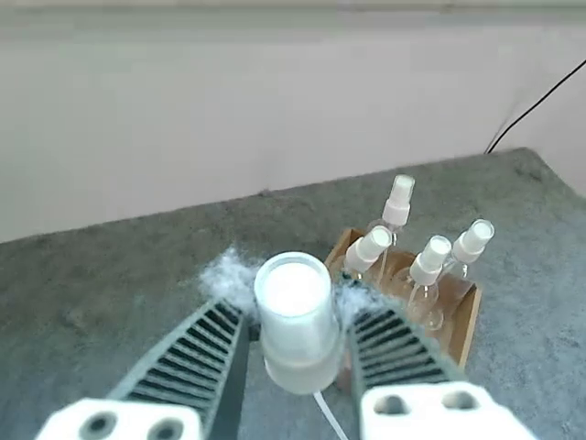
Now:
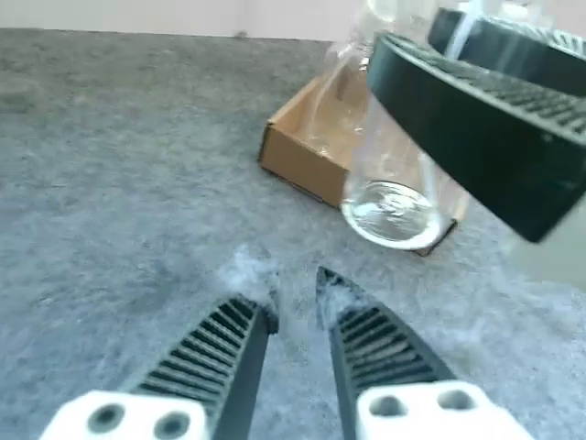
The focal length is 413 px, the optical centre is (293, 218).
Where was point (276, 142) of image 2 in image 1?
hidden
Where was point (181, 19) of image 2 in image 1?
[213, 198]
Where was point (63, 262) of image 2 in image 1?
out of view
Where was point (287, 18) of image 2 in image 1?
[303, 177]
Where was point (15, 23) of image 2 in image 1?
[82, 229]
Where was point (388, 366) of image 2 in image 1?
on the gripper
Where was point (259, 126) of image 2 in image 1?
hidden
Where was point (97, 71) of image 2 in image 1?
[148, 263]
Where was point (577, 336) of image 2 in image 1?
out of view
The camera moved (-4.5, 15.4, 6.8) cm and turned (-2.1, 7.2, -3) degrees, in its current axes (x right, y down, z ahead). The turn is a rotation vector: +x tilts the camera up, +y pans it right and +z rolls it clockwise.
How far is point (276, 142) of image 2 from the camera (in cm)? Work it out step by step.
In image 1: hidden, so can't triangulate
Depth ≈ 30.1 cm
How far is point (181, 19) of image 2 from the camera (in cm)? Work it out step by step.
In image 1: (213, 198)
Lens distortion: small
Without the rotation = (213, 198) rotated by (2.1, -7.2, 3) degrees = (159, 176)
Disparity in y = 176 - 19 = 157 px
Pixels from centre = 176 - 218 = -42 px
Depth = (focal length · move down - pixels from centre · move ahead) / disparity = (413 · 15.4 - (-42) · 6.8) / 157 = (6360.2 - (-285.6)) / 157 = 6645.8 / 157 = 42.3 cm
